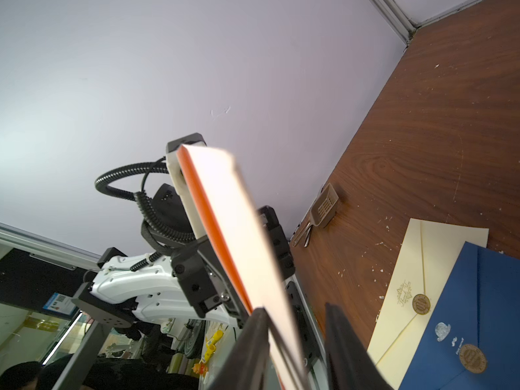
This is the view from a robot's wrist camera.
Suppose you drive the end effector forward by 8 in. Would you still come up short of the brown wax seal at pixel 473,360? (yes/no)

No.

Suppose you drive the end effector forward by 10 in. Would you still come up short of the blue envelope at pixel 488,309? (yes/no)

No.

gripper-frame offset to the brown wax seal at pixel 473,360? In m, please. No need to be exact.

Right: 0.21 m; down: 0.18 m; forward: 0.08 m.

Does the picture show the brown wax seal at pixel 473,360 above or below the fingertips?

Below.

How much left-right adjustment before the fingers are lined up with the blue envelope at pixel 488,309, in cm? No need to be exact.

Right: 24 cm.

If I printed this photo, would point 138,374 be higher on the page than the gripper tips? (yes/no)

No.

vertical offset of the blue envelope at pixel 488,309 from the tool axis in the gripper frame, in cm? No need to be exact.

Down: 14 cm.

